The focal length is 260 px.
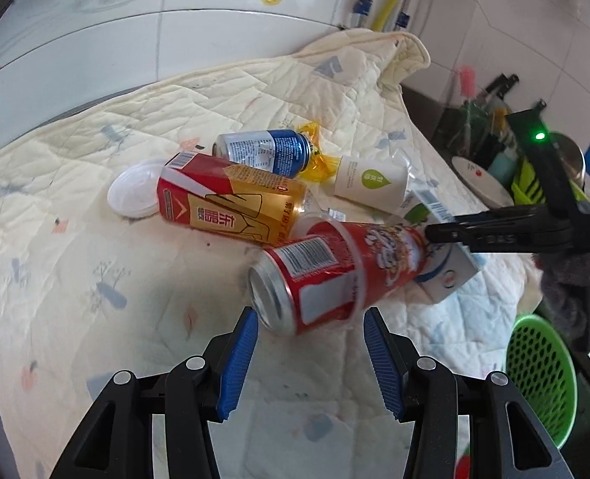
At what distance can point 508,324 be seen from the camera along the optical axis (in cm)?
23.7

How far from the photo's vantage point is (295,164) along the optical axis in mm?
313

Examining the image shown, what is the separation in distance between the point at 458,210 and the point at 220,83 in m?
0.43

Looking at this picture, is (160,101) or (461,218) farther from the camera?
(160,101)

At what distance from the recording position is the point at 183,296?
0.669 feet

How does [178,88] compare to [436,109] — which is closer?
[178,88]

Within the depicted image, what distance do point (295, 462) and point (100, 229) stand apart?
11.41 inches

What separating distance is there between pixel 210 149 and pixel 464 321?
1.271ft

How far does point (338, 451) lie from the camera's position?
0.14 m

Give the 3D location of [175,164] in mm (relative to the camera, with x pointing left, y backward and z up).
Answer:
(113, -219, 71)

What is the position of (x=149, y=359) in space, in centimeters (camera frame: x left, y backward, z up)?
(11.3, -16.0, -9.0)

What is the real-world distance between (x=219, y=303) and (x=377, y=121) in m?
0.43

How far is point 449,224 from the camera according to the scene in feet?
0.67

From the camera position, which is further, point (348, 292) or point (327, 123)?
point (327, 123)

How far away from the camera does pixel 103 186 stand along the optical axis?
0.26 meters

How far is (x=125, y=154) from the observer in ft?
0.90

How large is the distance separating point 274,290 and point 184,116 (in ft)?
0.95

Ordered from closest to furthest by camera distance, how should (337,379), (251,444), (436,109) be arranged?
(251,444) → (337,379) → (436,109)

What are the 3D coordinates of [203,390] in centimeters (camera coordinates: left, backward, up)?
(2.9, -6.6, -4.6)

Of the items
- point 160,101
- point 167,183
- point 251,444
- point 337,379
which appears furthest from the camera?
point 160,101

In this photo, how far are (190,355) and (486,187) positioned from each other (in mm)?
676

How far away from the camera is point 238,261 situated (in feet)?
0.79

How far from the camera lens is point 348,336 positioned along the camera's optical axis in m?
0.20
